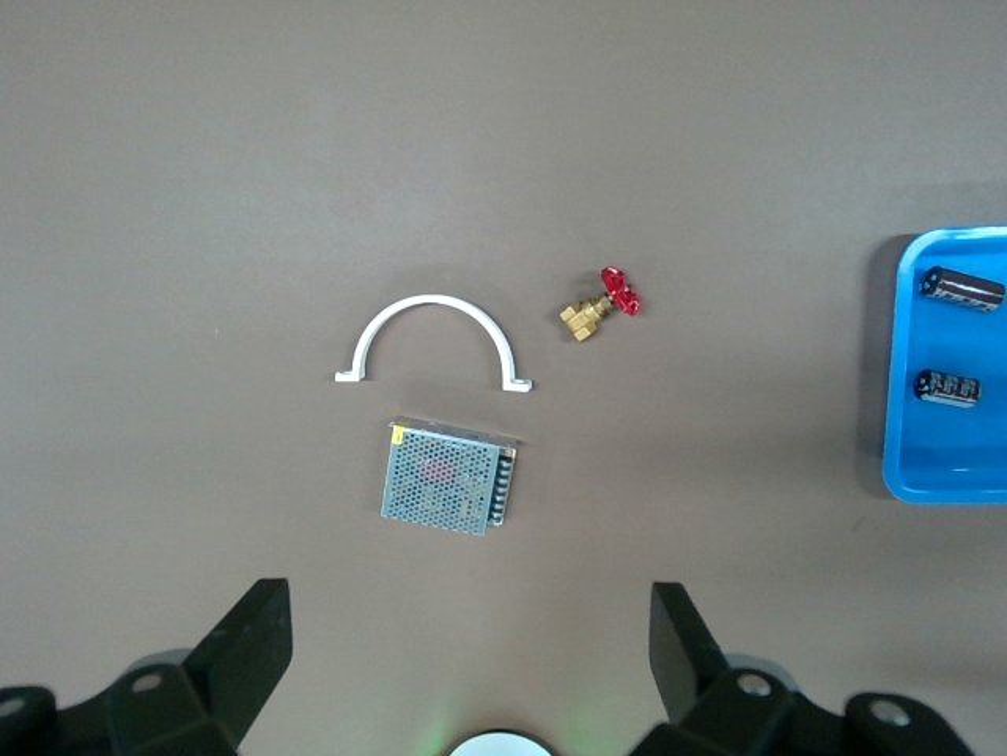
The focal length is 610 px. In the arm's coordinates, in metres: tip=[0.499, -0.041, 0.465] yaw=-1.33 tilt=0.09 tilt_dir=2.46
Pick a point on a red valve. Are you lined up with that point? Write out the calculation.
Red valve: pixel (620, 290)
Going straight down, the gripper lands at: (530, 382)
Gap right in the image ≈ 0.086 m
Gap up in the image ≈ 0.090 m
Image right, in the arm's axes = (cos(yaw), sin(yaw)) = (cos(-1.33), sin(-1.33)) = (0.238, -0.971)
Image up, in the arm's axes = (-sin(yaw), cos(yaw)) = (0.971, 0.238)
Move = gap right · image right + gap up · image up = 0.086 · (0.238, -0.971) + 0.090 · (0.971, 0.238) = (0.108, -0.062) m
New position = tip + move = (0.499, -0.041) + (0.108, -0.062) = (0.607, -0.103) m
Length of the move = √(0.108² + (-0.062)²) = 0.125 m
Lined up (within 0.02 m)? 0.125 ≥ 0.02, so no
